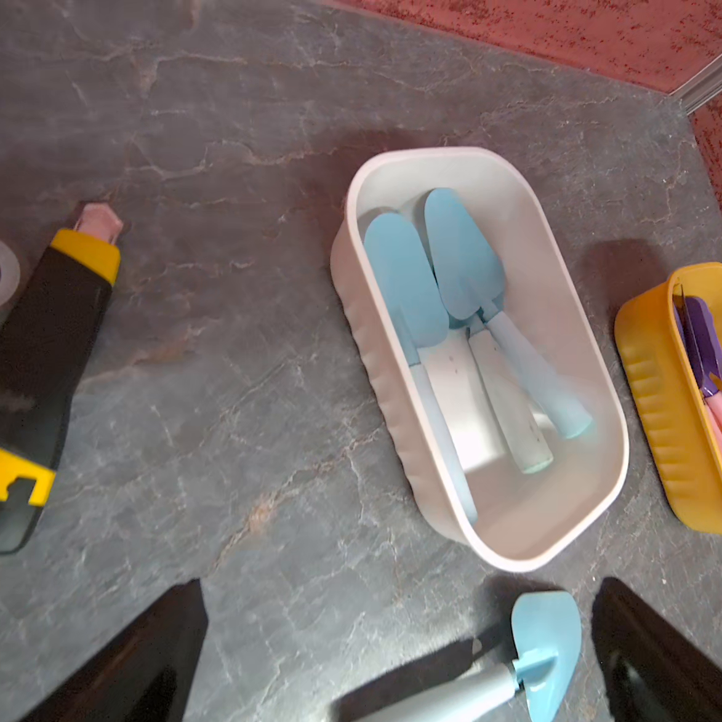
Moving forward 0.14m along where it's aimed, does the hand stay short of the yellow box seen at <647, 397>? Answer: Yes.
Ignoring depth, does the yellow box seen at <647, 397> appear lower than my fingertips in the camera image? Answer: No.
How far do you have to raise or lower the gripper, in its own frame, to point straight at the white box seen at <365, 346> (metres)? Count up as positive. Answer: -0.020
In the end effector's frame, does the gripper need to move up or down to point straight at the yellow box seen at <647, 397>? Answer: down
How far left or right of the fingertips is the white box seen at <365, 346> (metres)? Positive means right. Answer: -0.018
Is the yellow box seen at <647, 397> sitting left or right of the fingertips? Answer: right
